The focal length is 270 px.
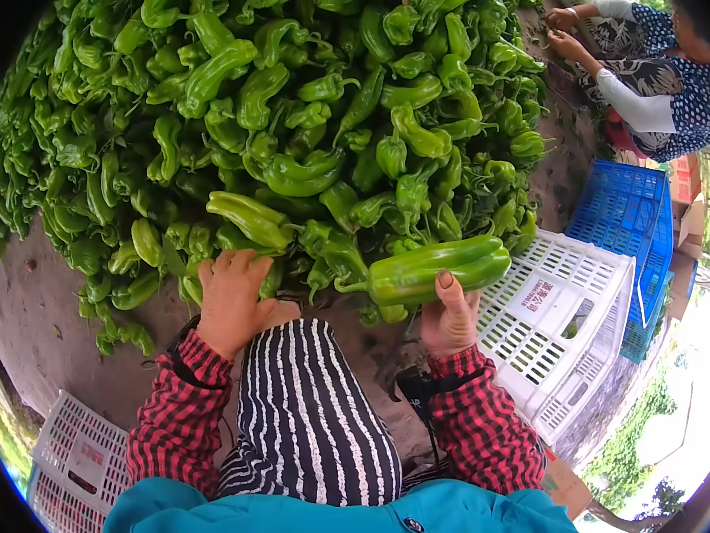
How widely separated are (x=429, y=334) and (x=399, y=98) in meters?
0.321

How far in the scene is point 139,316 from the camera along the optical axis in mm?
462

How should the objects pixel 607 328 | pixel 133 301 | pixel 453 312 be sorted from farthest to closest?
pixel 607 328 > pixel 133 301 > pixel 453 312

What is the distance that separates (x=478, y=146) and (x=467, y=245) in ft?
1.211

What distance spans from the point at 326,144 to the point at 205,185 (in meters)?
0.221

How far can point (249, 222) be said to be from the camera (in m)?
0.348

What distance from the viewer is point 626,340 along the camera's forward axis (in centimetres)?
93.7

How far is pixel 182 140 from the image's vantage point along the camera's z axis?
31.1 centimetres

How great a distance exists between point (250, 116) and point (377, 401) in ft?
2.393

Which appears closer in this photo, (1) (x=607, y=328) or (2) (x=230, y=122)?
(2) (x=230, y=122)

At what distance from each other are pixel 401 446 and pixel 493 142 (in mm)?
957

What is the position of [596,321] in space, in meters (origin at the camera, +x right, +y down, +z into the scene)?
(0.442, 0.102, 0.346)

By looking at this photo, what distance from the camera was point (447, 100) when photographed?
1.374 feet

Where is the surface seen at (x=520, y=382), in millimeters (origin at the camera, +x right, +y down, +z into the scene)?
(301, 214, 401)

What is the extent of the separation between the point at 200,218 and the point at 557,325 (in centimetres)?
69.0

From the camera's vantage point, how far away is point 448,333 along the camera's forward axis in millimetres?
268

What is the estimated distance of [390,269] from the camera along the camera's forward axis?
0.919 feet

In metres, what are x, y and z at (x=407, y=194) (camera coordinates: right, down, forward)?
(0.071, -0.098, 0.358)

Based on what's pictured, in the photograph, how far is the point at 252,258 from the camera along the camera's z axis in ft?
1.050

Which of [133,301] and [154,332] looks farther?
[154,332]

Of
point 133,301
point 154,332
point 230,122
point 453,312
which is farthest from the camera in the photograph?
point 154,332

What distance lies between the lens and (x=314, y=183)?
0.359 meters
